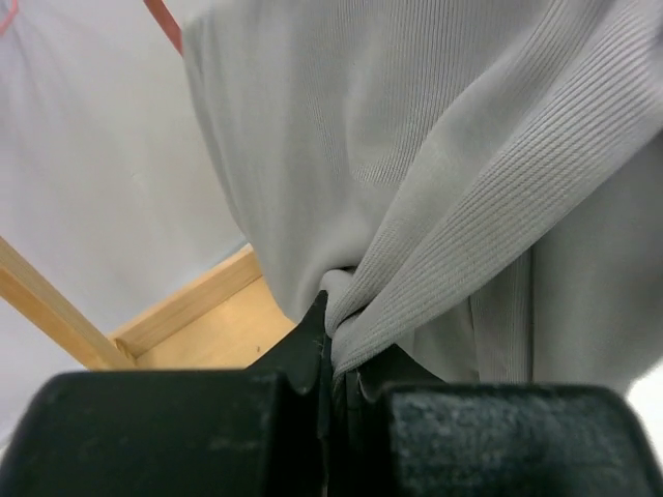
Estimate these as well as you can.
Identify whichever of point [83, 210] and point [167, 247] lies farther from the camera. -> point [167, 247]
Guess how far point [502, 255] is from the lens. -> around 0.074 m
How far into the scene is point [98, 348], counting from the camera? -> around 0.363 m
